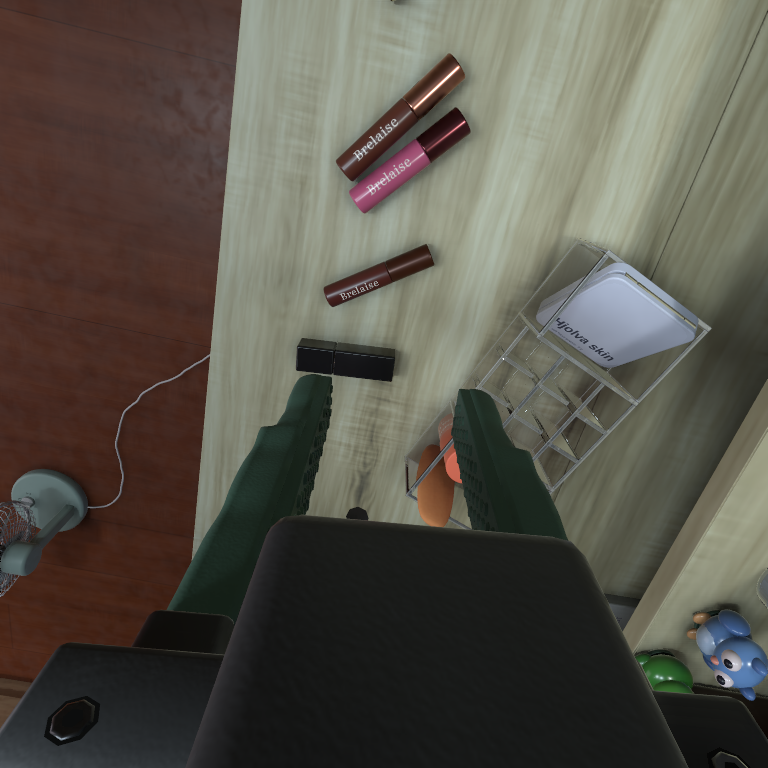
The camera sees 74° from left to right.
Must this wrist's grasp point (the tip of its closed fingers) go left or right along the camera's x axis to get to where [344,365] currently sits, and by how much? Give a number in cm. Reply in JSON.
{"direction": "left", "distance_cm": 3.2}

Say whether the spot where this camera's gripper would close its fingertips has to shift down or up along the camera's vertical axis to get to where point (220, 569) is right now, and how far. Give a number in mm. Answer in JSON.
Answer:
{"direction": "down", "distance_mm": 24}

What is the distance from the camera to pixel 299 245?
0.357 meters

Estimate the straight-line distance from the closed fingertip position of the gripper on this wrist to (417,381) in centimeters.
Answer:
22.9

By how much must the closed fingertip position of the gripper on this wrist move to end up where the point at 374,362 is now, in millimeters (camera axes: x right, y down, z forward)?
(-10, -23, 201)

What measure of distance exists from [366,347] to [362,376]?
23 mm

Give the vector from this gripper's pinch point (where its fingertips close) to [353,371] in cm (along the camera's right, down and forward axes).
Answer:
(-2.6, -1.6, 20.4)

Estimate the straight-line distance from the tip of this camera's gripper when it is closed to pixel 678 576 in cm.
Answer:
21.2

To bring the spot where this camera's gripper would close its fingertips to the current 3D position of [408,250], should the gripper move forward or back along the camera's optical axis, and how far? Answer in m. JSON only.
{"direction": "forward", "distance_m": 0.188}

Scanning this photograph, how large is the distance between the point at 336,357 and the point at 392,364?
4.1 cm

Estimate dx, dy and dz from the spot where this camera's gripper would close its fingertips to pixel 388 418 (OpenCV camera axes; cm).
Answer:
(0.1, 2.1, 24.1)

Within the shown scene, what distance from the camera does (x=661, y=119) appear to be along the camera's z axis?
321 mm

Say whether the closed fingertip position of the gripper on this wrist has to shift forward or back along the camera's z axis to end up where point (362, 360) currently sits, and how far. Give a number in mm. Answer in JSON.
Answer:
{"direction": "forward", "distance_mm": 200}

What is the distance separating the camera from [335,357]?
0.368 m

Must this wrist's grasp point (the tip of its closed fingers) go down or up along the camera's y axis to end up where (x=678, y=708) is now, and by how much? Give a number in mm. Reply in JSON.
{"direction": "down", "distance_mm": 30}

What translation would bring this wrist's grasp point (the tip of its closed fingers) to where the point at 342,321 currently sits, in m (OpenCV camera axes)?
(-0.034, -0.054, 0.210)

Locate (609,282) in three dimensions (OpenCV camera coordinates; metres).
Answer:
(0.134, -0.060, 0.300)

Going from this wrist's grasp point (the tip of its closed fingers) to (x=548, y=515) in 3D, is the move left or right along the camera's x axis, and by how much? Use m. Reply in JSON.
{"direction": "right", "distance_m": 0.031}

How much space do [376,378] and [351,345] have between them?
1.25 inches

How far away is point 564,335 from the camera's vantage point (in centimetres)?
36.1
